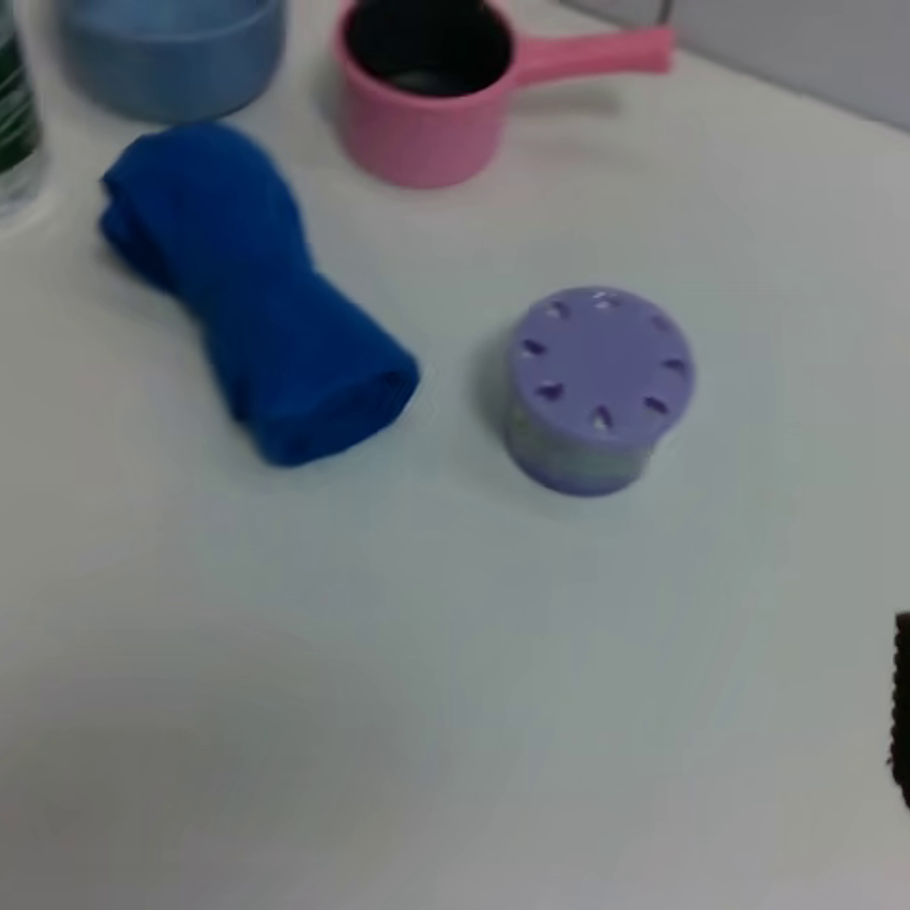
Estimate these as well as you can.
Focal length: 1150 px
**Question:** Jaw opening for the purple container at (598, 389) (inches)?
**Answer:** 2.7

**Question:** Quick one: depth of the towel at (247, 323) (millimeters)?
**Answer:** 427

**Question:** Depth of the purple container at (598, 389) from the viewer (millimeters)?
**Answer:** 421

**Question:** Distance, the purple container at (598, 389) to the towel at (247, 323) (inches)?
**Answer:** 5.2

